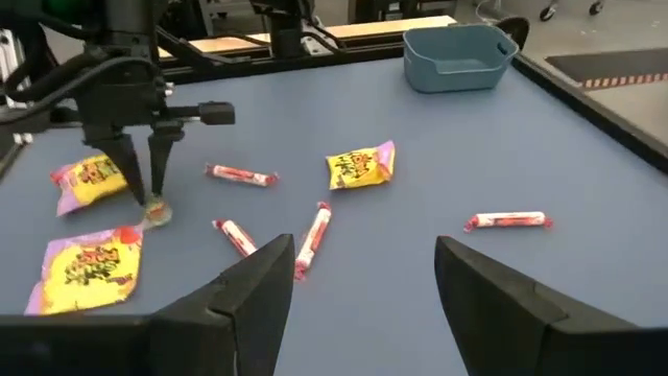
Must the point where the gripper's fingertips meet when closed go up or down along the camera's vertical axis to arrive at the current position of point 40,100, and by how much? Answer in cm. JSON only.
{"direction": "up", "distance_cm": 8.9}

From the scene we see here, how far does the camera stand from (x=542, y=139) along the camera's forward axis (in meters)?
0.418

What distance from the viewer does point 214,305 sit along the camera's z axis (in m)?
0.062

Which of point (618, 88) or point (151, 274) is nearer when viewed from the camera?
point (151, 274)

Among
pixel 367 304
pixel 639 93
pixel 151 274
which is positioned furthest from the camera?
pixel 639 93

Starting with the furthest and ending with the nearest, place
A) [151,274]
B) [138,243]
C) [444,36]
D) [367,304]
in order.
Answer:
1. [444,36]
2. [138,243]
3. [151,274]
4. [367,304]

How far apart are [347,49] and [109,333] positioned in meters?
0.600

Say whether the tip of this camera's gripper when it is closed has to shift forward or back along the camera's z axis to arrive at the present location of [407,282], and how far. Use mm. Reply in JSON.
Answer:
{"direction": "forward", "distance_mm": 171}

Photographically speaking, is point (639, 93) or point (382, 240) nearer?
point (382, 240)

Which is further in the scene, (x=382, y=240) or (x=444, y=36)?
(x=444, y=36)

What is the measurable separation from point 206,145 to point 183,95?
0.463 feet

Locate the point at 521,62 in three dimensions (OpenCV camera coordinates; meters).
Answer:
(0.302, -0.207, 0.547)

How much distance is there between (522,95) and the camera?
495 mm

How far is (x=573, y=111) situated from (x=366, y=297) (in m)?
0.409

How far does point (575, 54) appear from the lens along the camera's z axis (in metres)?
2.608

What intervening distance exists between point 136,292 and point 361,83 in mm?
407

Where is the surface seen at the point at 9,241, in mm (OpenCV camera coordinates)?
(-304, 49, 313)

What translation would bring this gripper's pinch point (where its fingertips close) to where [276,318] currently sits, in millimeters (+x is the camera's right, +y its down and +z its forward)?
(-25, 13, -27)

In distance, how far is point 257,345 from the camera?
0.070 metres

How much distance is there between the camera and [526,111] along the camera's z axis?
1.525 feet

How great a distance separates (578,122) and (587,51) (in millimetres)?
2940

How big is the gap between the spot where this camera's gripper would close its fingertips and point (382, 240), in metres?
0.206

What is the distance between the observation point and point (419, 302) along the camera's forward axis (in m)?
0.267

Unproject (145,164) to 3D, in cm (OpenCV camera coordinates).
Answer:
(-22.2, -2.9, 39.2)

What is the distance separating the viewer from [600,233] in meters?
0.314

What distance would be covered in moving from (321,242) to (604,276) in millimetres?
242

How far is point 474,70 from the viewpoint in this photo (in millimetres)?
478
